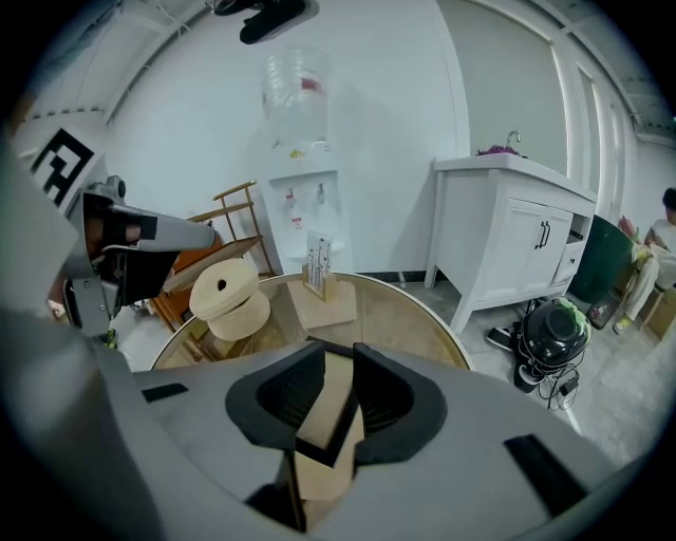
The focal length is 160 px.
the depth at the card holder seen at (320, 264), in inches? approx. 13.8 in
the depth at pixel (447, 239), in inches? approx. 30.2 in
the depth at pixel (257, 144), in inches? approx. 30.7 in
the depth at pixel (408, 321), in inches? approx. 11.2 in
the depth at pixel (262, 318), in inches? approx. 11.3 in
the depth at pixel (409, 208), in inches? approx. 34.0 in
